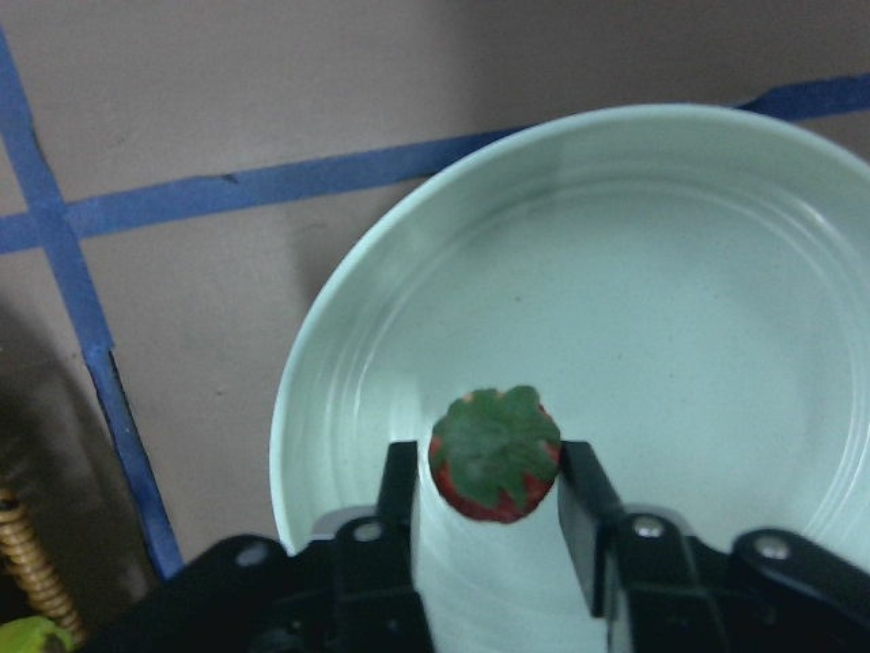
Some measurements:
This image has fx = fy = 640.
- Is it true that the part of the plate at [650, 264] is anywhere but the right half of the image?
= no
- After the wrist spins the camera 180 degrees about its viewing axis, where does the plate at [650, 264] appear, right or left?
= left
